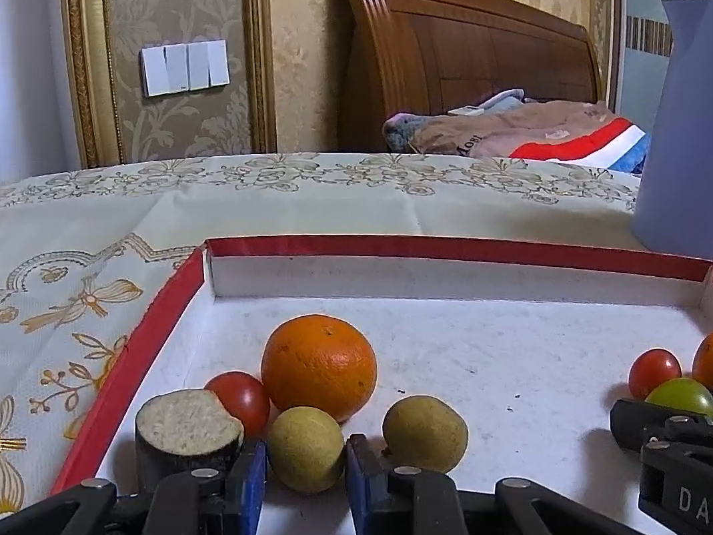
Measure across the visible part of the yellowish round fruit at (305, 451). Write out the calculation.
True size ~ 2.9 cm
Endpoints: (305, 406), (305, 494)
Apparent size = 494 - 406 = 88 px
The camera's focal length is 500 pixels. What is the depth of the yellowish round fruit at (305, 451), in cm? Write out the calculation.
Distance = focal length * true size / apparent size = 500 * 2.9 / 88 = 16.5 cm
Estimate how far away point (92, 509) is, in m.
0.083
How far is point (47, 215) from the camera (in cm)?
41.7
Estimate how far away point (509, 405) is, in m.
0.195
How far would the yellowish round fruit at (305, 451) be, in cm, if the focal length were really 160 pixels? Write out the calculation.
Distance = focal length * true size / apparent size = 160 * 2.9 / 88 = 5.3 cm
